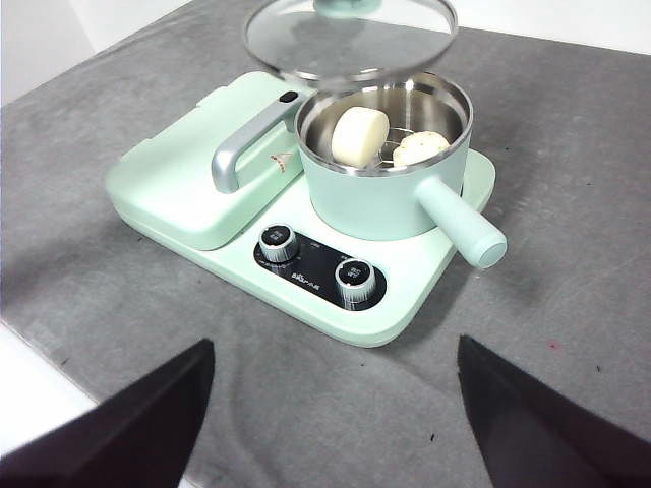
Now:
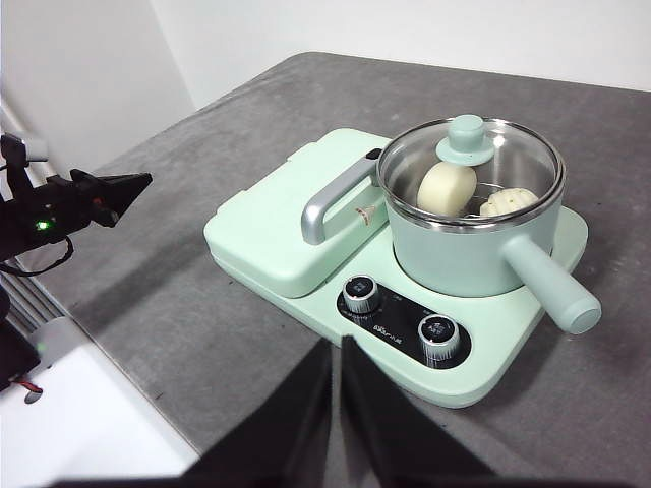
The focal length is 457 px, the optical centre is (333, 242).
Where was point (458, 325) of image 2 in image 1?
[374, 268]
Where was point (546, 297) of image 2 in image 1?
[457, 234]
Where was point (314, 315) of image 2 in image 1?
[230, 267]
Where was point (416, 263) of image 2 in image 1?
[333, 209]
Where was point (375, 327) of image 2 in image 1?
[293, 275]
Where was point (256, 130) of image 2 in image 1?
[163, 76]
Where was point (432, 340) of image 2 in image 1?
[349, 283]
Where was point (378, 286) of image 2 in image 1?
[296, 234]
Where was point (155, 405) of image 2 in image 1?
[61, 370]
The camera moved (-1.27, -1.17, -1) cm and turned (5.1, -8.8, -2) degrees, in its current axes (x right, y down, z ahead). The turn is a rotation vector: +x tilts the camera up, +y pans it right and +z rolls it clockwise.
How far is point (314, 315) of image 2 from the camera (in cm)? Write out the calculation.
Match in image 1: (230, 267)
Lens distortion: small
Without the rotation = (230, 267) rotated by (-5.1, 8.8, 2) degrees = (300, 305)
Parallax in x = 300 − 314 = -14 px
Pixels from centre = 300 − 333 = -33 px
Depth = (focal length × move right − pixels from centre × move ahead) ÷ parallax = (457 × (-1.27) − (-33) × (-1)) ÷ (-14) = (-580.39 − 33) ÷ (-14) = -613.39 ÷ (-14) = 43.8 cm
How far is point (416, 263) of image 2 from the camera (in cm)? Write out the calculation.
Match in image 1: (333, 209)
Lens distortion: small
Without the rotation = (333, 209) rotated by (-5.1, 8.8, 2) degrees = (404, 251)
Parallax in x = 404 − 416 = -12 px
Pixels from centre = 404 − 333 = 71 px
Depth = (focal length × move right − pixels from centre × move ahead) ÷ parallax = (457 × (-1.27) − 71 × (-1)) ÷ (-12) = (-580.39 − (-71)) ÷ (-12) = -509.39 ÷ (-12) = 42.4 cm
